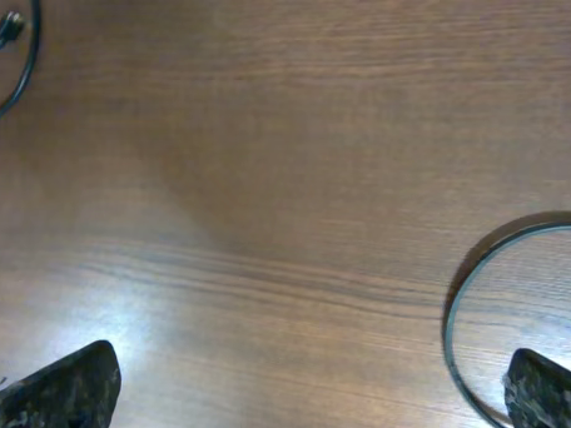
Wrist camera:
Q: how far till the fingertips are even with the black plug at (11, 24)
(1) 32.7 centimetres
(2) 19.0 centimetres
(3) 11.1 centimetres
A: (1)
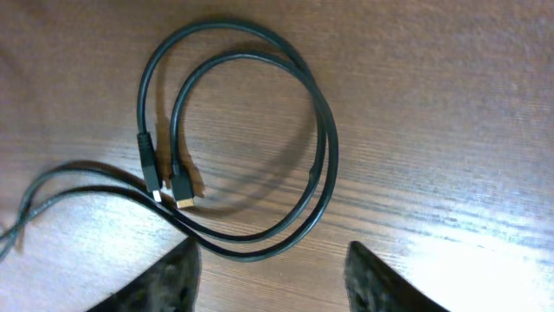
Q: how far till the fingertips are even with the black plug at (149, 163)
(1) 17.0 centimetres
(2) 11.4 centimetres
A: (2)
